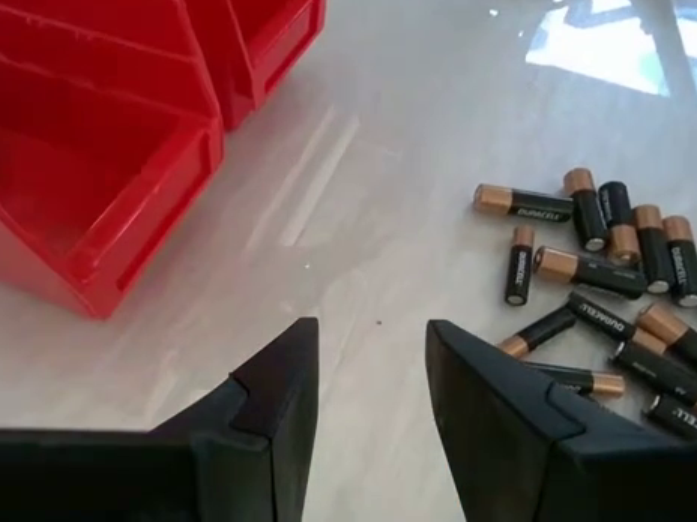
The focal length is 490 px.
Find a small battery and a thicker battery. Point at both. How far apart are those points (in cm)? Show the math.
Small battery: pixel (565, 267), depth ≈ 22.6 cm
Thicker battery: pixel (648, 219), depth ≈ 24.5 cm
Gap across the image ≈ 5.8 cm
Depth gap = 24.5 - 22.6 = 1.9 cm
Straight-line distance = √(gap across the image² + depth gap²) = √(5.8² + 1.9²) = 6.1 cm
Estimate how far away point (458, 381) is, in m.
0.083
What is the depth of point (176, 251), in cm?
23.1
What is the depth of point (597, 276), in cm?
22.4
